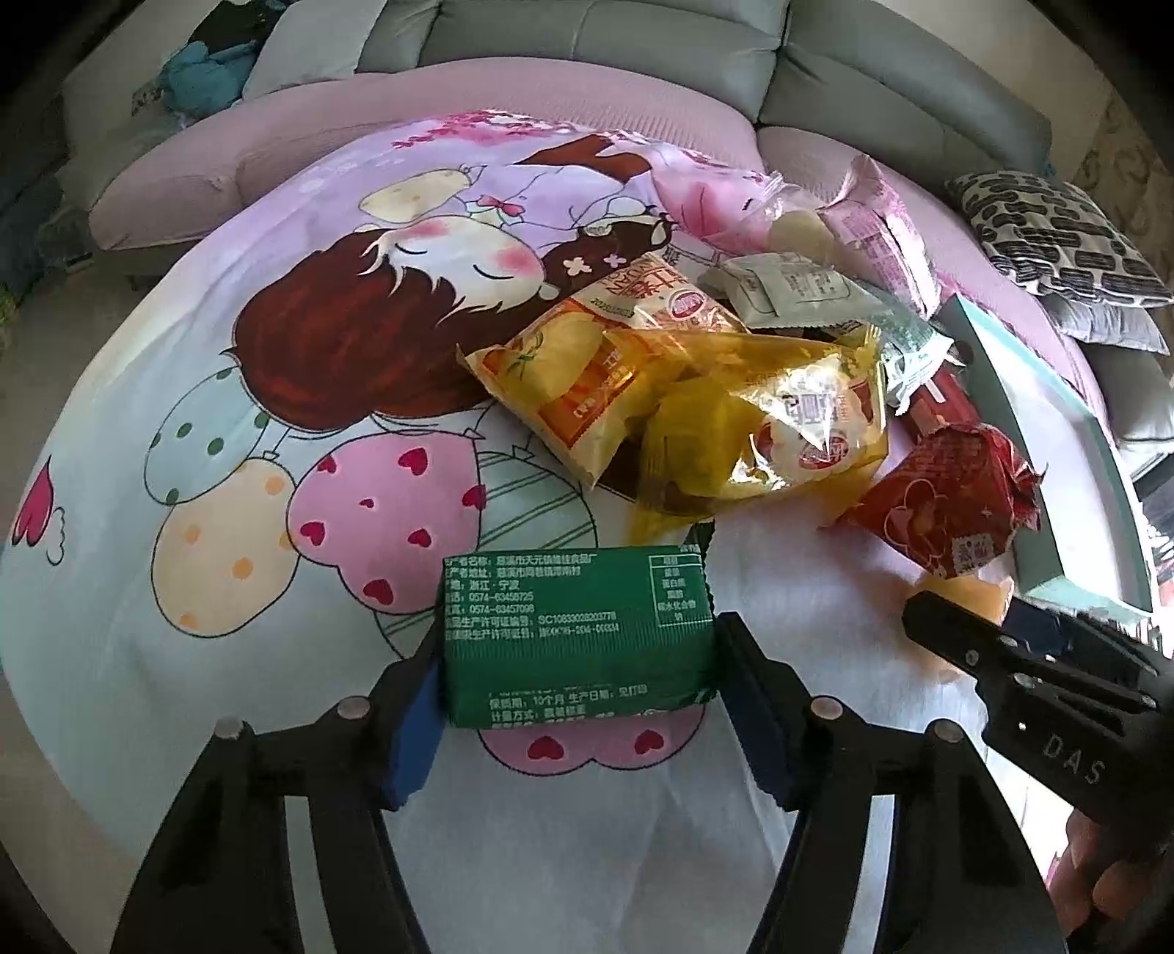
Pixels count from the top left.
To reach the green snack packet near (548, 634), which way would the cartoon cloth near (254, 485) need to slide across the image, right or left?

Right

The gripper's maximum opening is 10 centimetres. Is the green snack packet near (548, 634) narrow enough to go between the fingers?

Yes

